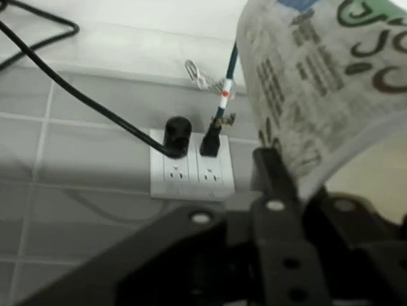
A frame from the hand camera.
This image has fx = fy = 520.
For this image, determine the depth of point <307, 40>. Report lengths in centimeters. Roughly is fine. ~18 cm
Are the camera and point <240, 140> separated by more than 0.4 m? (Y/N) Y
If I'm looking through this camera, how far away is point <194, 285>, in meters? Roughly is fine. ~0.12 m
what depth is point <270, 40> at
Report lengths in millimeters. ~197 mm
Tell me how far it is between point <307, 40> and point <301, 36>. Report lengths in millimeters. ~4 mm
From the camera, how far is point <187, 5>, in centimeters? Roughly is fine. ~82 cm
